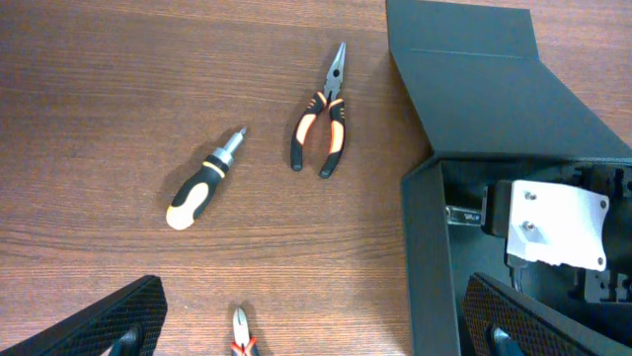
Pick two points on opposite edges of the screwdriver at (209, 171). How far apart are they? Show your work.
Actual size ≈ 11.0 cm
Edges: (172, 228), (236, 132)
Apparent size = √((236 − 172)² + (228 − 132)²) = 115 px
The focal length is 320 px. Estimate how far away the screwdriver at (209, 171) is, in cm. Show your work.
Distance from the camera = focal length × actual size / apparent size = 320 × 11.0 / 115 = 30.6 cm
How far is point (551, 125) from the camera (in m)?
0.32
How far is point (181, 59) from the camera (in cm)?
35.6
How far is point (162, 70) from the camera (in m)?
0.35
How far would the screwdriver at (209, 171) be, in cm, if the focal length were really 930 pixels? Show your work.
Distance from the camera = focal length × actual size / apparent size = 930 × 11.0 / 115 = 89.0 cm
